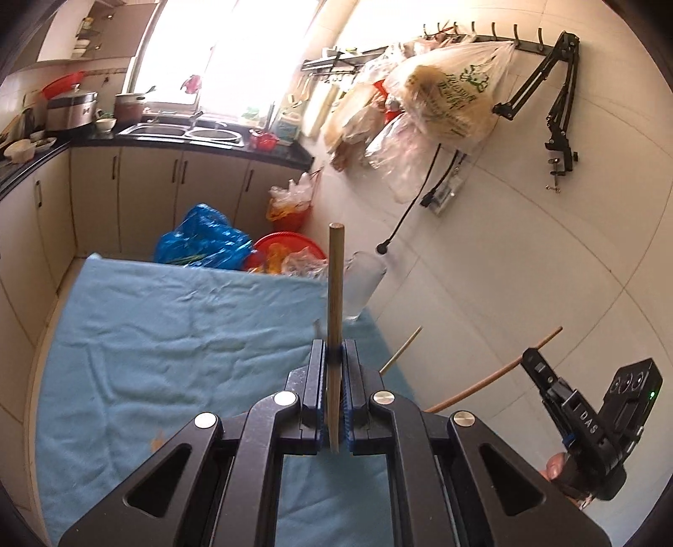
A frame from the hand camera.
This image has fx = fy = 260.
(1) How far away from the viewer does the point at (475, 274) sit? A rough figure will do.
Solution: approximately 0.53 metres
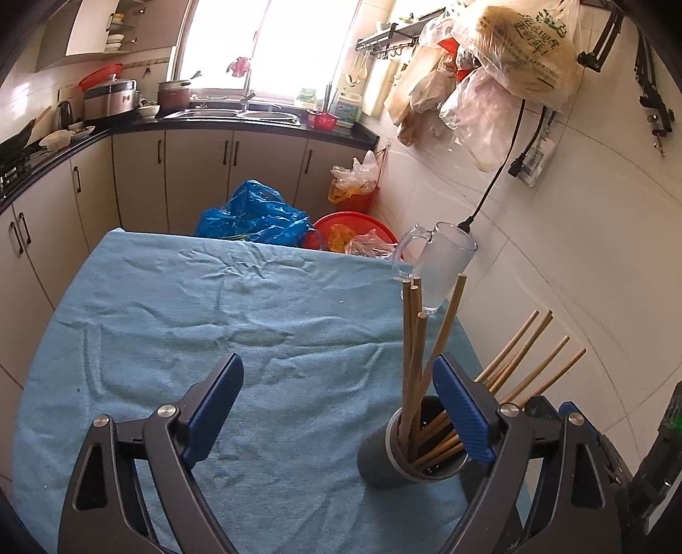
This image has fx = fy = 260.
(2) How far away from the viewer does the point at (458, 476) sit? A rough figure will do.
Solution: approximately 0.24 metres
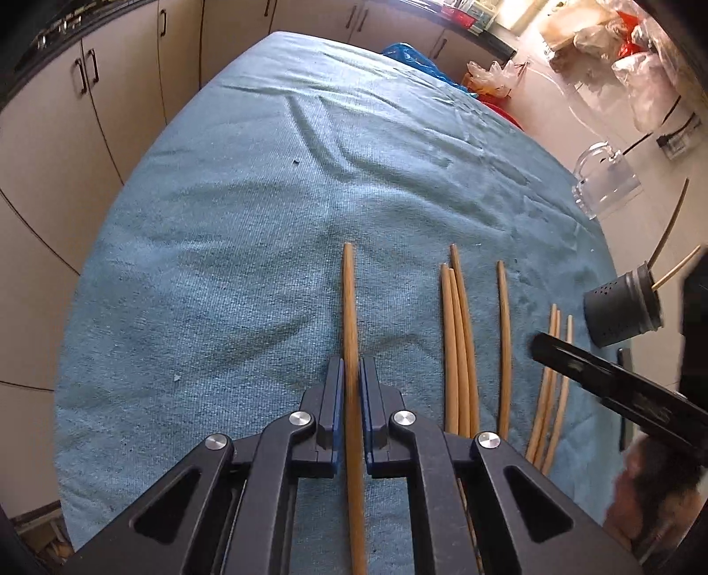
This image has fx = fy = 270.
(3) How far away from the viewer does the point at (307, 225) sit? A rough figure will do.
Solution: approximately 0.15 metres
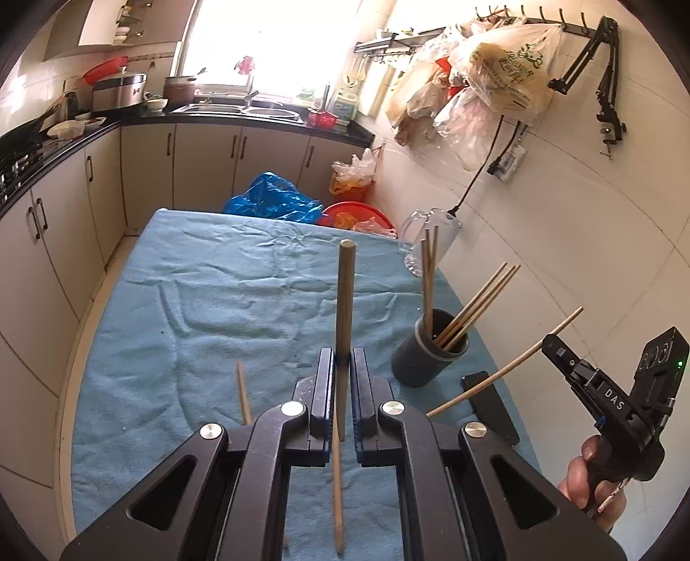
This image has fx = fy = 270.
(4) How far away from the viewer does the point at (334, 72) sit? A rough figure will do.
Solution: approximately 1.37 metres
